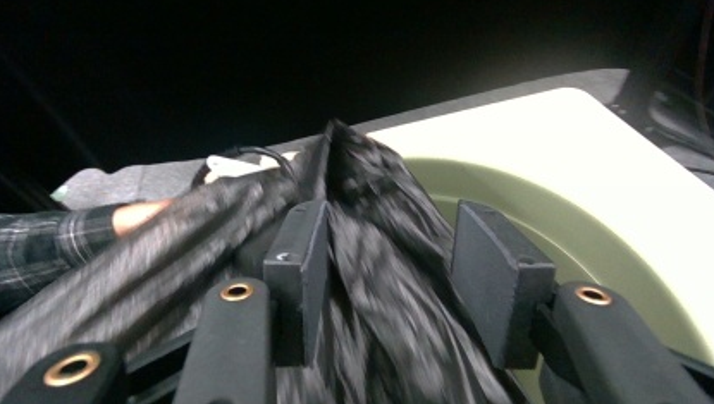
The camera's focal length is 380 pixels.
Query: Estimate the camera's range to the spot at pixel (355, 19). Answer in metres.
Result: 1.112
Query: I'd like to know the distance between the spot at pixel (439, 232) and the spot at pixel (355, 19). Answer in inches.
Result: 44.0
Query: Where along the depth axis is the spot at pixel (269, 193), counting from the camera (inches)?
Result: 6.6
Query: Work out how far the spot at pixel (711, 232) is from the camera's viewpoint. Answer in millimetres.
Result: 388
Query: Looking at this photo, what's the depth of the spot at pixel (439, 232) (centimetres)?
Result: 14.4
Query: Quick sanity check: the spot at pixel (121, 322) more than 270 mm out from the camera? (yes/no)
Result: No
